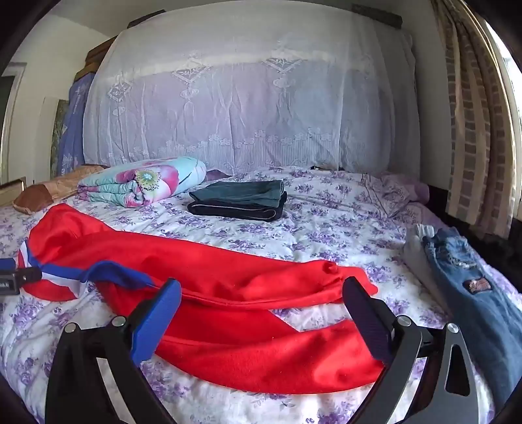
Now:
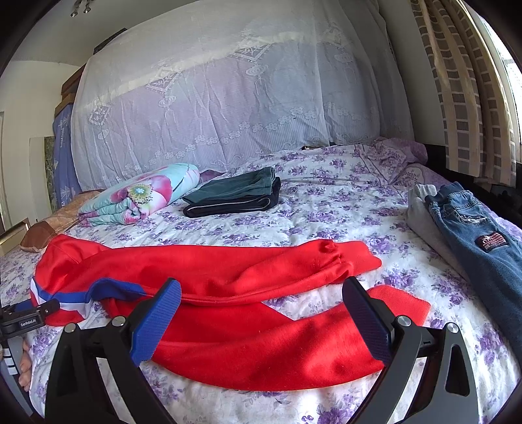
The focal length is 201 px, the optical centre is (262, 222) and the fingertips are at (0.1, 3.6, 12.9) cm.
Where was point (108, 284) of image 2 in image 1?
[112, 268]
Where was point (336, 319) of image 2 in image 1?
[341, 334]
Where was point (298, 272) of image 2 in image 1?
[303, 287]
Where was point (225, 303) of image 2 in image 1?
[232, 307]
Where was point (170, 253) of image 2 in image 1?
[177, 247]
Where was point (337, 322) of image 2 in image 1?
[342, 336]
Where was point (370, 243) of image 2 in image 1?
[367, 271]
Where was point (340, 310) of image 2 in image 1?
[343, 326]
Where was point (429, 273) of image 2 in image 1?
[418, 306]
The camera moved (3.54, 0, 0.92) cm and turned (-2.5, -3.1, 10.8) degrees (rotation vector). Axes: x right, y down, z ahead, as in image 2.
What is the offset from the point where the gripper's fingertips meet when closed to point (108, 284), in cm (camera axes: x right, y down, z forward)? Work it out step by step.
Match in image 1: (112, 268)
Lens distortion: too large to triangulate
Depth by eye ≈ 18.3 cm
Right of the camera ≈ -18.7 cm
Down from the camera ≈ 7.5 cm
From the fingertips = (right, down, depth) - fingertips = (-18.7, 7.5, 18.3) - (0.1, 3.6, 12.9) = (-18.8, 3.9, 5.4) cm
Between the fingers? no
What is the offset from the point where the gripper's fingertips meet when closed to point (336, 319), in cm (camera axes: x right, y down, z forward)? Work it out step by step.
Match in image 1: (341, 334)
Lens distortion: too large to triangulate
Depth by eye ≈ 14.1 cm
Right of the camera ≈ 6.0 cm
Down from the camera ≈ 7.9 cm
From the fingertips = (right, down, depth) - fingertips = (6.0, 7.9, 14.1) - (0.1, 3.6, 12.9) = (5.9, 4.3, 1.2) cm
Between the fingers? no
